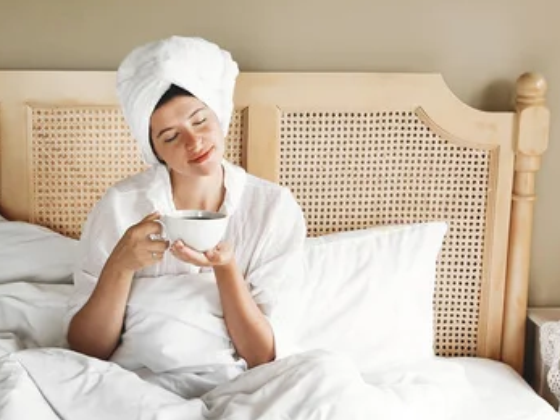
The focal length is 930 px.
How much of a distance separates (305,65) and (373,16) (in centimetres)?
21

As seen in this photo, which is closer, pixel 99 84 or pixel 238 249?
pixel 238 249

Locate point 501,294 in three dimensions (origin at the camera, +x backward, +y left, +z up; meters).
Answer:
(-2.39, -0.56, -0.22)

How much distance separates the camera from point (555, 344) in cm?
221

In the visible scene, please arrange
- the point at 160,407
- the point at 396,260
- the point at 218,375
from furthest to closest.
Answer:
the point at 396,260 → the point at 218,375 → the point at 160,407

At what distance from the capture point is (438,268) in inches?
93.8

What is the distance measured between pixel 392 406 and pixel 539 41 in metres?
1.28

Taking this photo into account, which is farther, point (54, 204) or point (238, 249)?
point (54, 204)

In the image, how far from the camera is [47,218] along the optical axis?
2.29m

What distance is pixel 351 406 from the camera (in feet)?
4.65

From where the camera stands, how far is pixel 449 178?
2.36m

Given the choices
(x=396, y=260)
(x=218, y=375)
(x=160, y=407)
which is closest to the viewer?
(x=160, y=407)

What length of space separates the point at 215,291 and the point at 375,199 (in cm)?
72

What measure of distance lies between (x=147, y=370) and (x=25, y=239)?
2.08ft

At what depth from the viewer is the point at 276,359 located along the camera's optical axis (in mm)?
1725

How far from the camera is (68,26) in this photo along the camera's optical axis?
231 cm

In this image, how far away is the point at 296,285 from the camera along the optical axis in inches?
71.9

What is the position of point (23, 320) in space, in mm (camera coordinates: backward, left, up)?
(-2025, 569, -245)

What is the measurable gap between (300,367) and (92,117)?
1.03m

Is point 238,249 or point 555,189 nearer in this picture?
point 238,249

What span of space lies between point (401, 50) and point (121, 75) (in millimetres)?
895

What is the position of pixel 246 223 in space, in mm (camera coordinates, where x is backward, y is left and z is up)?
(-1844, 68, -27)

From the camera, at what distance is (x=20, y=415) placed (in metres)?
1.38
